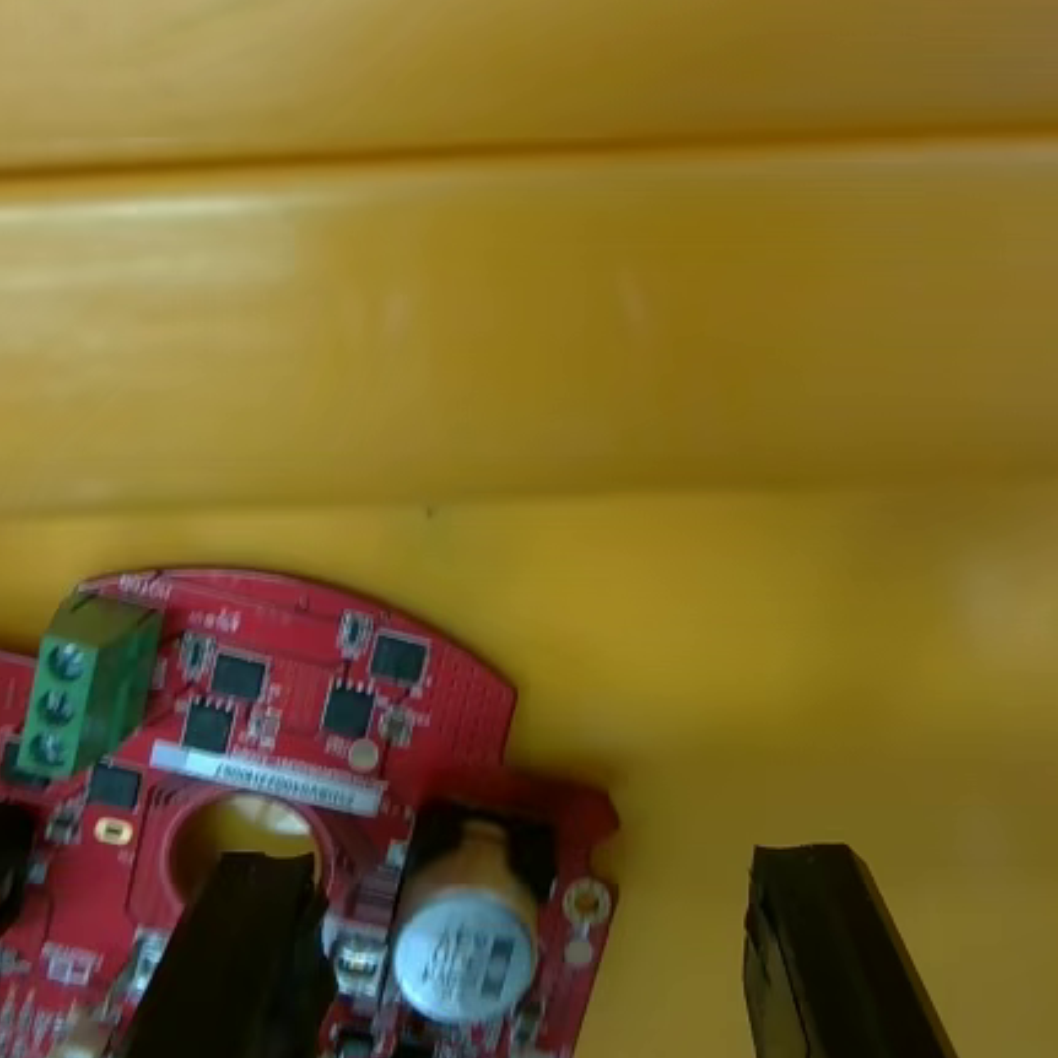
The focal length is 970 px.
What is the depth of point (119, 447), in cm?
10.9
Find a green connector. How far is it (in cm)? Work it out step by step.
Position in the image: (92, 678)
Endpoints: (72, 773), (109, 601)
Size in the image = sqrt((109 - 72)^2 + (773 - 601)^2) = 176 px
True size ≈ 1.9 cm
Distance from the camera = focal length * true size / size in the image = 970 * 1.9 / 176 = 10.5 cm
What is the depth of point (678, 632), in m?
0.12
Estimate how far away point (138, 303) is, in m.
0.10
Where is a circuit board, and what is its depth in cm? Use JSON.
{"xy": [349, 715], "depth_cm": 11.6}
